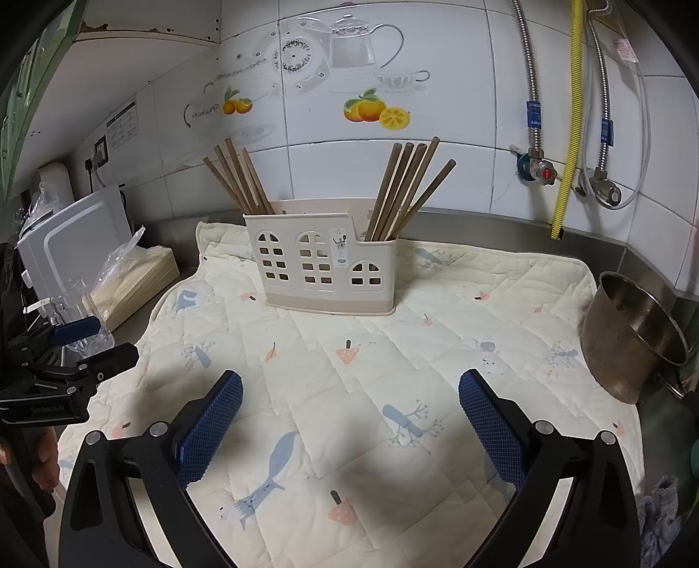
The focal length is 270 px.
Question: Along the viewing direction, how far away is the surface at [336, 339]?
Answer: approx. 12.9 inches

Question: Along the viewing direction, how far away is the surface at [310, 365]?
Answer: approx. 11.7 inches

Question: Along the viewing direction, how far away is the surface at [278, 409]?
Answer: approx. 9.7 inches

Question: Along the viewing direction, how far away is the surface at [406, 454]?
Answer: approx. 7.8 inches

